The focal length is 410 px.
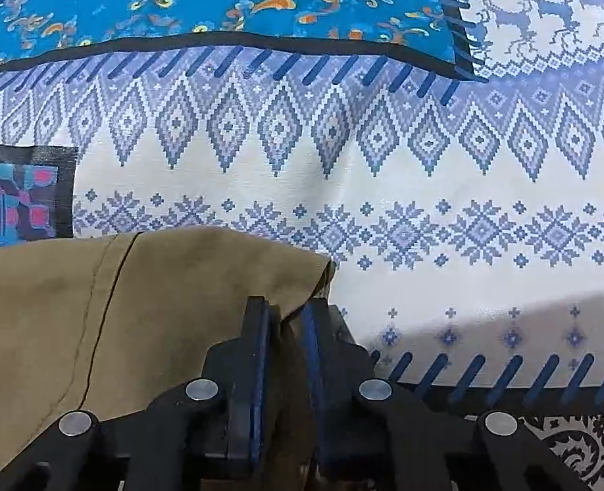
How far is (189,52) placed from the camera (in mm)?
126

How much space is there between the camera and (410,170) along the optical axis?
4.74 inches

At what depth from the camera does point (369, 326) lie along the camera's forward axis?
113 mm

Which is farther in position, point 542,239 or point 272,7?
point 272,7

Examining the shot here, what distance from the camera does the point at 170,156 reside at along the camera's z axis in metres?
0.124

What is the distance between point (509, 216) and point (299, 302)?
2.58 inches

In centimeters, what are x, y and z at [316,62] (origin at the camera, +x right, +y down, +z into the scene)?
(0.5, -6.1, 12.6)

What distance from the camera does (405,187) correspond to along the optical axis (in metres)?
0.119

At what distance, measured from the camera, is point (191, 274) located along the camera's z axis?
100 mm

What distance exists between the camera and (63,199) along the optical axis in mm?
123

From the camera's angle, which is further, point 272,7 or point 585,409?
point 272,7

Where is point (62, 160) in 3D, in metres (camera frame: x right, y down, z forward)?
(-0.083, -0.028, 0.122)

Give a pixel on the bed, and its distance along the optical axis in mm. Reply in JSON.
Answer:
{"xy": [493, 172], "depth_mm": 115}

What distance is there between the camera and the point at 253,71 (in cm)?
12.5

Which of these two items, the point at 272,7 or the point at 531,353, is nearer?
the point at 531,353

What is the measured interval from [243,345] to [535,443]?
65mm

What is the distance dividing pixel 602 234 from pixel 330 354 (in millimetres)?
87

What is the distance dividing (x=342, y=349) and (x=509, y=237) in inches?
2.29
